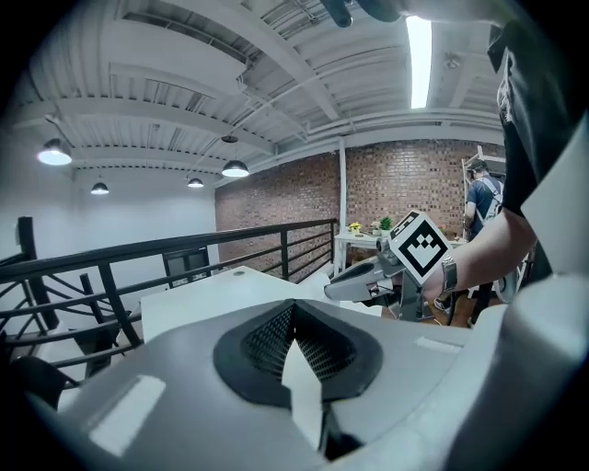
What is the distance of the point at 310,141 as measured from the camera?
9.107ft

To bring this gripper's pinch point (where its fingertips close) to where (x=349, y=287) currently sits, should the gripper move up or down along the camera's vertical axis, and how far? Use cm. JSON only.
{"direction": "down", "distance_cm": 2.5}

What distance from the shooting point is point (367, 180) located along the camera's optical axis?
90.42 inches

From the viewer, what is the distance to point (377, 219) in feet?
7.528

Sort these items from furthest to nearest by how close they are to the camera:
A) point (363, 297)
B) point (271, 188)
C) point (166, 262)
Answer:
point (166, 262) → point (271, 188) → point (363, 297)

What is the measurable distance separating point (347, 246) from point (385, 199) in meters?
1.142

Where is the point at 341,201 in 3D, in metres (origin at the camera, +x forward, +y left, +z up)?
(2.523, -0.888, 0.611)

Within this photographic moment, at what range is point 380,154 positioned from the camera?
2.078 meters

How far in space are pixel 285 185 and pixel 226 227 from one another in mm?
3376

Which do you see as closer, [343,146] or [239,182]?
[343,146]

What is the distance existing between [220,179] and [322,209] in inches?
187.52

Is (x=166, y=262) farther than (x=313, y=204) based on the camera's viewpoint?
Yes

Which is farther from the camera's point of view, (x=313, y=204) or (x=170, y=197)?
(x=170, y=197)

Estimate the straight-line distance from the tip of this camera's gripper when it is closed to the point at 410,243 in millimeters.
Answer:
140

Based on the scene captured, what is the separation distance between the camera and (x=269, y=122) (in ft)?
7.967

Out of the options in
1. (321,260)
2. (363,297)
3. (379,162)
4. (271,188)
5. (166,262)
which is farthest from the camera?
(166,262)

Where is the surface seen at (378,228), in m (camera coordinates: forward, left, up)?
(1.824, -1.202, 0.079)

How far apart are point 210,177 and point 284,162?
399.5cm

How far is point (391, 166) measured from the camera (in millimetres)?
2014

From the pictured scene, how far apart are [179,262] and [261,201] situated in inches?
178.41

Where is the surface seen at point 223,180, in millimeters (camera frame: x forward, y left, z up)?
(4984, 2848, 2126)

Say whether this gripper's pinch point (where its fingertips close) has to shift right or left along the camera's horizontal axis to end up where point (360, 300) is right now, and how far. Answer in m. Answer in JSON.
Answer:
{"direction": "right", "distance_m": 0.087}

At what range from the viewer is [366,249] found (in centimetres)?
245.6

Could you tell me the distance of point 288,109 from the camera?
2.013m

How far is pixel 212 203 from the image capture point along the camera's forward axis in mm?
5595

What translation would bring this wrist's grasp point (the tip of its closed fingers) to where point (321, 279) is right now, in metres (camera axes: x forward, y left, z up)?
(0.116, -0.037, -0.023)

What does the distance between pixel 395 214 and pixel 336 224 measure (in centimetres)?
113.2
